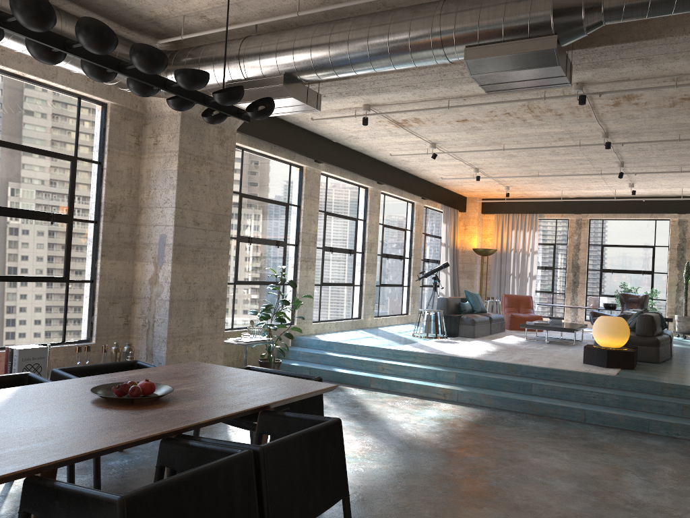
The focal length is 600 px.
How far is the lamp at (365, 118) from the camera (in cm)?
769.7
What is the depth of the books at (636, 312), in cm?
1066.7
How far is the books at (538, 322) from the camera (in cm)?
1075.7
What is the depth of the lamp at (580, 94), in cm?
639.9
